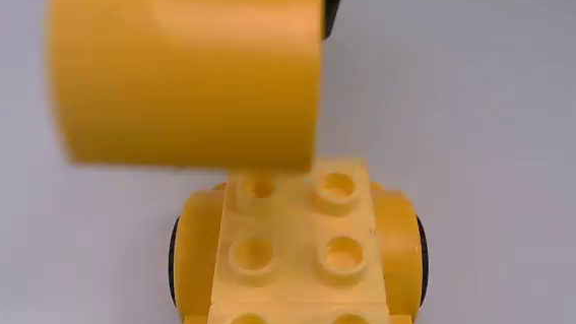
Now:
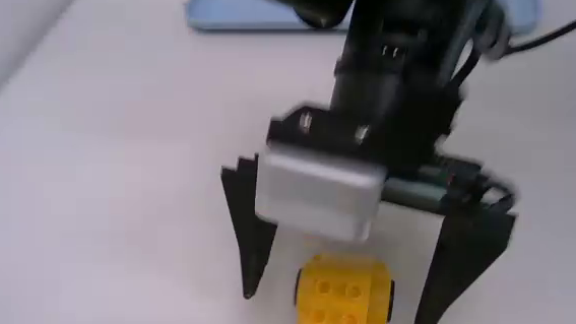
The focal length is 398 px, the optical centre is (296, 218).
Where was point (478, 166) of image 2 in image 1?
moved
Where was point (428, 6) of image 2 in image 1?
moved
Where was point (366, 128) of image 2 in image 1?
moved
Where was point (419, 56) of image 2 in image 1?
moved
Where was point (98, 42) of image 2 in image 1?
out of view
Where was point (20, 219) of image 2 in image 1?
out of view
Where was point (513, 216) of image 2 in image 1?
moved
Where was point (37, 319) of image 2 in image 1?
out of view
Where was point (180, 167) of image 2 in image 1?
out of view
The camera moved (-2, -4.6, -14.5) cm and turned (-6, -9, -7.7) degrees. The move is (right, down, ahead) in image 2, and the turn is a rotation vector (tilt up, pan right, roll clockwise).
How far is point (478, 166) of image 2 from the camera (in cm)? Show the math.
In image 1: it moved, so can't triangulate
Estimated depth ~ 17.5 cm
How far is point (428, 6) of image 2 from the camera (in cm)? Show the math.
In image 1: it moved, so can't triangulate
Estimated depth ~ 16.1 cm
